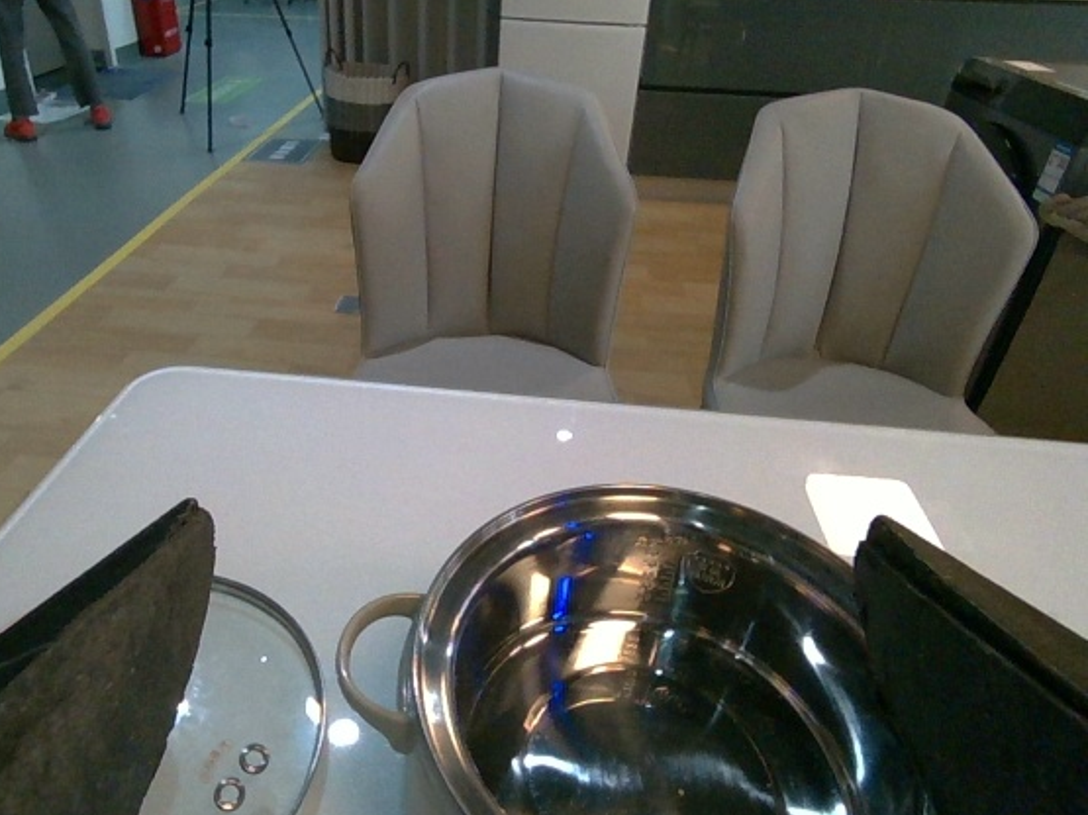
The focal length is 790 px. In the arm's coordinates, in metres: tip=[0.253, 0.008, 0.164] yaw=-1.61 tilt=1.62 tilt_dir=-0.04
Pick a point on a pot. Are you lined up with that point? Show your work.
Pot: at (677, 672)
Spot straight below the gripper: below the picture
Error right in the picture: about 0.127 m
Error up in the picture: about 0.241 m
Picture right, in the arm's axes = (cos(yaw), sin(yaw)) = (cos(-1.61), sin(-1.61)) = (-0.039, -0.999)
Picture up, in the arm's axes = (-sin(yaw), cos(yaw)) = (0.999, -0.039)
Move = error right * picture right + error up * picture up = 0.127 * (-0.039, -0.999) + 0.241 * (0.999, -0.039) = (0.236, -0.136) m
New position = tip + move = (0.253, 0.008) + (0.236, -0.136) = (0.489, -0.128) m
Length of the move = sqrt(0.236^2 + (-0.136)^2) = 0.272 m
Lined up (within 0.02 m)? 0.272 >= 0.02, so no
